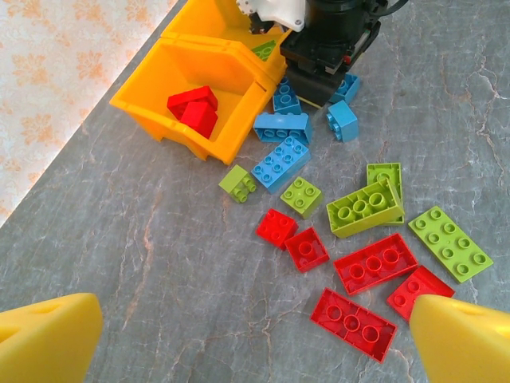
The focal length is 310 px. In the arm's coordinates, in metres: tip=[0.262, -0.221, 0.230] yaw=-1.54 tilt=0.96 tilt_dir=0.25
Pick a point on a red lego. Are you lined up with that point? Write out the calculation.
Red lego: pixel (337, 314)
Going straight down, the gripper lands at: (332, 338)
Gap right in the image ≈ 0.009 m
Gap up in the image ≈ 0.018 m
Image right, in the arm's axes = (cos(yaw), sin(yaw)) = (cos(-1.54), sin(-1.54)) = (0.031, -1.000)
Image up, in the arm's axes = (-sin(yaw), cos(yaw)) = (1.000, 0.031)
Move = gap right · image right + gap up · image up = 0.009 · (0.031, -1.000) + 0.018 · (1.000, 0.031) = (0.018, -0.008) m
Goal = tip + move = (0.262, -0.221) + (0.018, -0.008) = (0.280, -0.229) m
Distance to move = √(0.018² + (-0.008)²) = 0.01970 m
Lined up (within 0.02 m)? 0.01970 < 0.02, so yes
